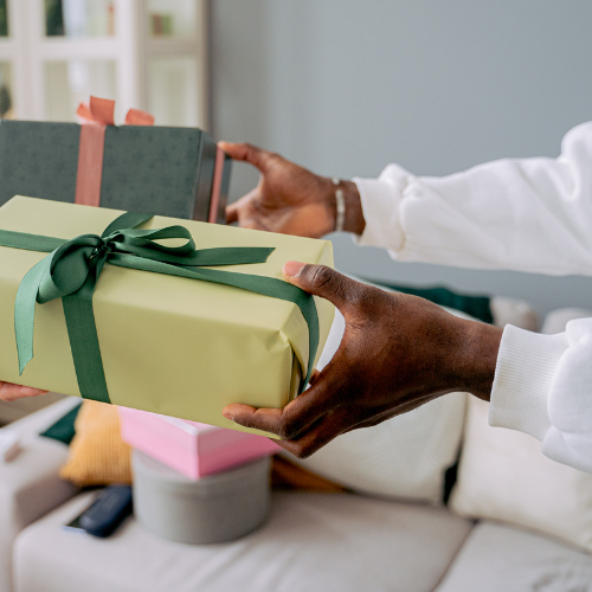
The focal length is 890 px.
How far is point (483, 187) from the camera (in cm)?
132.0
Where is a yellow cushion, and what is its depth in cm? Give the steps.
Location: (97, 448)
Edges: (97, 484), (98, 403)
Apparent size = √((98 − 97)² + (484 − 403)²) = 81 px
Real size ≈ 14.7 cm
Distance = focal length × real size ÷ apparent size = 890 × 14.7 ÷ 81 = 161.5 cm
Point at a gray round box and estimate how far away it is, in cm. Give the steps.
Location: (200, 501)
Edges: (134, 499), (269, 503)
Apparent size = √((269 − 134)² + (503 − 499)²) = 135 px
Real size ≈ 22.4 cm
Distance = focal length × real size ÷ apparent size = 890 × 22.4 ÷ 135 = 147.7 cm
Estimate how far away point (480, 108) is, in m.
1.85
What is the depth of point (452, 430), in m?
1.56
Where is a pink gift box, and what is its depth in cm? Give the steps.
Location: (191, 443)
Edges: (122, 430), (277, 451)
Apparent size = √((277 − 122)² + (451 − 430)²) = 156 px
Real size ≈ 26.1 cm
Distance = focal length × real size ÷ apparent size = 890 × 26.1 ÷ 156 = 148.9 cm
